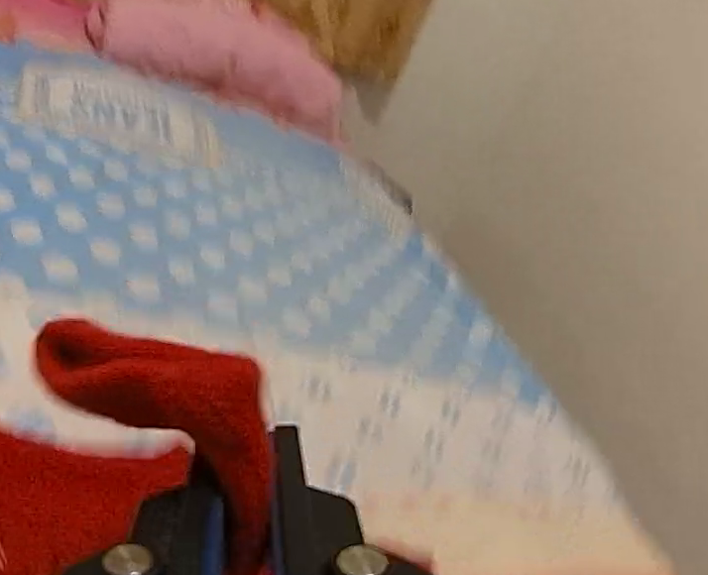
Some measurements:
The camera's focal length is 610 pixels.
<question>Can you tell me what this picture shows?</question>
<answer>A black gripper pinches a piece of red fabric above a blue and white patterned surface, with a rolled pink item and a plain pale wall beyond.</answer>
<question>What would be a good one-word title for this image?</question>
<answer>Grasp</answer>
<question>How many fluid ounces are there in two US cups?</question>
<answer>Two US cups equal 16 US fluid ounces.</answer>
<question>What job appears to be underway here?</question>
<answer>Picking up or folding cloth</answer>
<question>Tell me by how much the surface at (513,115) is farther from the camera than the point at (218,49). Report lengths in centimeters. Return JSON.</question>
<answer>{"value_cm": 90.2}</answer>
